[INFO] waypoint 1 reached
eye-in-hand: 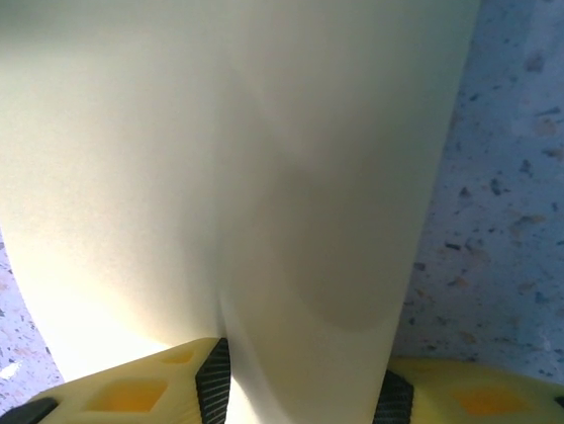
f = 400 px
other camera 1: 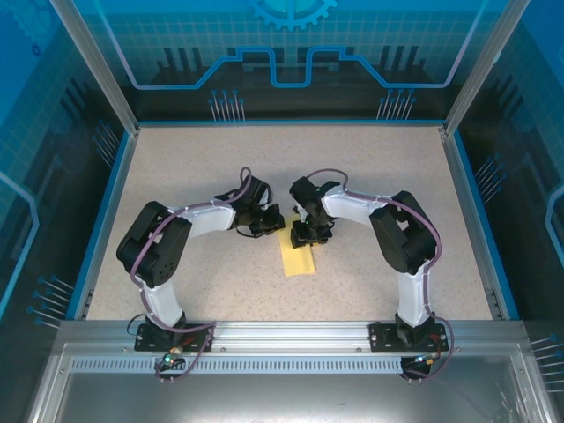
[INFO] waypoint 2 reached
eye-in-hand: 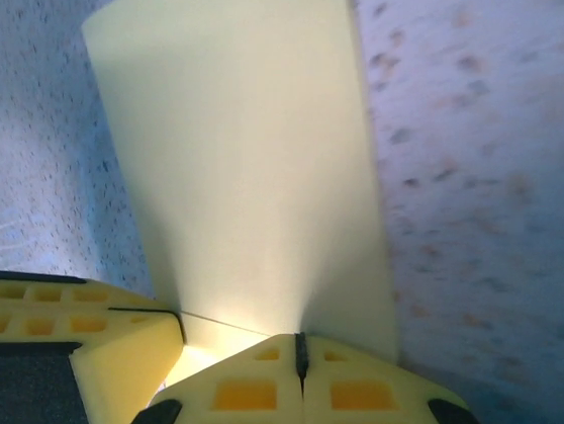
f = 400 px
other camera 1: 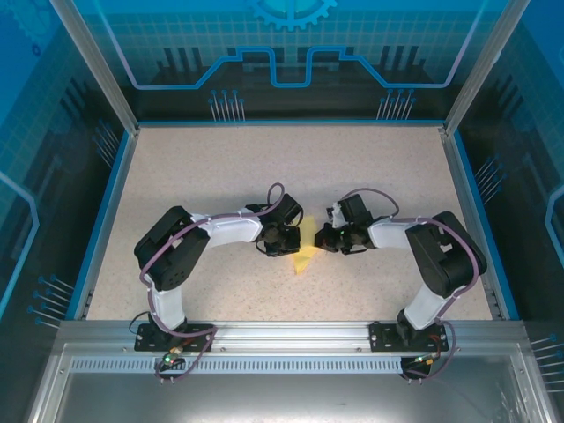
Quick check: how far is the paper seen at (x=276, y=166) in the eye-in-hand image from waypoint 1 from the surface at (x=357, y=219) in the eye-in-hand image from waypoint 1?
0.6 inches
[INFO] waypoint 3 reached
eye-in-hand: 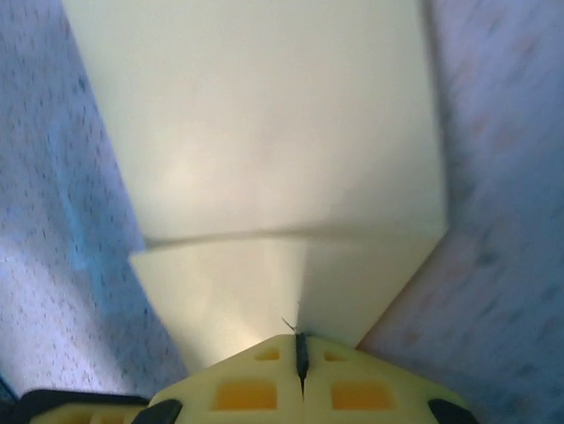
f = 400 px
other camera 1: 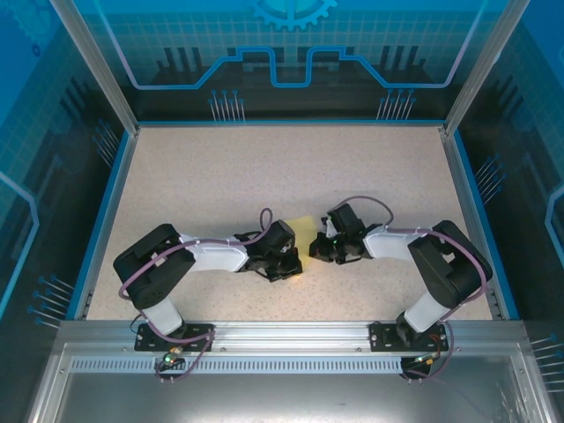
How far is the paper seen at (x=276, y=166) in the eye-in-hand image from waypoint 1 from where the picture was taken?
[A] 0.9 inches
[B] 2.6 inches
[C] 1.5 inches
B
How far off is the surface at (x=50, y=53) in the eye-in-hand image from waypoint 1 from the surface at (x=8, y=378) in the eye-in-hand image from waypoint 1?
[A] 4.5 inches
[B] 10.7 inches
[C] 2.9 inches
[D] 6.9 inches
A
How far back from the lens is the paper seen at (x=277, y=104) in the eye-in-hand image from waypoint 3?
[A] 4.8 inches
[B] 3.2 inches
B
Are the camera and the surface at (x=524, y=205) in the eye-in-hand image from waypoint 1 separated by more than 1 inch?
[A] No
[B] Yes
B
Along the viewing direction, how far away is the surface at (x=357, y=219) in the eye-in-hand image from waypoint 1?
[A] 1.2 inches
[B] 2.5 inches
B
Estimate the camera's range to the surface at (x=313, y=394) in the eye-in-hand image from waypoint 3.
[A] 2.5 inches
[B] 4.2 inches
A
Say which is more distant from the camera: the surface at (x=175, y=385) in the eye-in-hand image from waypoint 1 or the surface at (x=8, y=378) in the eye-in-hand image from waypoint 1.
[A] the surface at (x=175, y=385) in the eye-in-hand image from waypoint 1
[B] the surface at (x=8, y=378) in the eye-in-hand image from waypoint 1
B
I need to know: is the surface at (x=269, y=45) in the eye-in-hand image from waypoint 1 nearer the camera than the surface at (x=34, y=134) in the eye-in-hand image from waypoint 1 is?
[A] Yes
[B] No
A
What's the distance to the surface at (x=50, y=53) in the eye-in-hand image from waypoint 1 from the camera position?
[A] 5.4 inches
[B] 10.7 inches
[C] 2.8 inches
C
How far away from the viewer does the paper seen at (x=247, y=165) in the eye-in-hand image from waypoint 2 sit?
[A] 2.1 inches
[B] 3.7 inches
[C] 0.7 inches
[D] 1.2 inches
B
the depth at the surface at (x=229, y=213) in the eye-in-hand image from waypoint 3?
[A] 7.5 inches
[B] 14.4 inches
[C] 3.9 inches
C
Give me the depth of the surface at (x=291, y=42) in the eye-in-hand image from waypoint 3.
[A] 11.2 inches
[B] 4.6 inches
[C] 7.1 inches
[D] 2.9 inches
D
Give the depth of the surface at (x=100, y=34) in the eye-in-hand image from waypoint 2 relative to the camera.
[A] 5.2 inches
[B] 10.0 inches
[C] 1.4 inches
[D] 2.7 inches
A
